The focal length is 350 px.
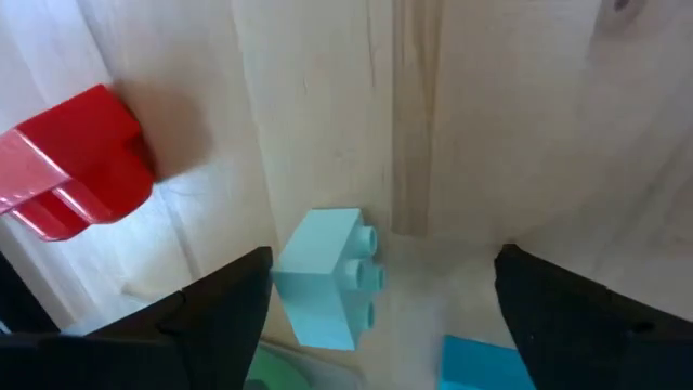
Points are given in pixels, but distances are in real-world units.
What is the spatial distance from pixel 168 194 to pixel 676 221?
16.4 cm

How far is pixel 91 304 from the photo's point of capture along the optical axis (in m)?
0.204

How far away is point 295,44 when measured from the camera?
0.094 m

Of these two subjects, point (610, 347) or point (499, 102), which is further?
point (499, 102)

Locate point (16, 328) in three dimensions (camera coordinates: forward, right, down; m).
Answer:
(0.217, -0.208, 0.082)

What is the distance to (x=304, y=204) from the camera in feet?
0.398

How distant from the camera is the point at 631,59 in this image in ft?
0.249

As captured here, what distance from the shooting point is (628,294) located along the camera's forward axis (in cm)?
10.5

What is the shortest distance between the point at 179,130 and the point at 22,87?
67 millimetres

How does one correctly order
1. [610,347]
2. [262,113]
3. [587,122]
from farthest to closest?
1. [262,113]
2. [587,122]
3. [610,347]

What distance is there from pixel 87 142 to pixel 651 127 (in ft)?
0.502

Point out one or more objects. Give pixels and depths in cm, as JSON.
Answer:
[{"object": "darker blue block", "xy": [483, 363], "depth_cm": 12.5}, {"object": "light blue block", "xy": [324, 275], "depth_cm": 9.1}, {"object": "red block", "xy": [75, 163], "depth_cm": 10.3}]

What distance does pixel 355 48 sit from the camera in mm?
91

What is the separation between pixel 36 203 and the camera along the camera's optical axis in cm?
12.0

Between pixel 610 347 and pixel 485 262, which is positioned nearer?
pixel 610 347

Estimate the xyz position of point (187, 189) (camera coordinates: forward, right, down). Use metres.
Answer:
(0.133, -0.062, -0.003)

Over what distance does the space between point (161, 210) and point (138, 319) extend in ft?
0.299

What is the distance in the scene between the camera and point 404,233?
0.116m
